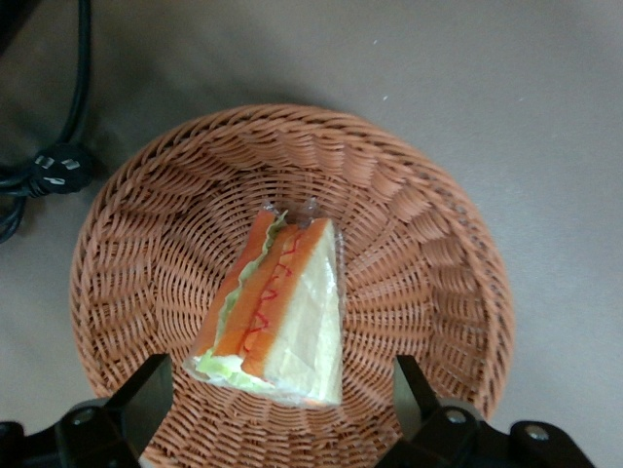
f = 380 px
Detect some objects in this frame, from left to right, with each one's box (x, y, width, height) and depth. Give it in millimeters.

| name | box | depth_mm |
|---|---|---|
| brown wicker basket | [70, 105, 444, 362] | 270 |
| wrapped sandwich | [185, 210, 157, 198] | 175 |

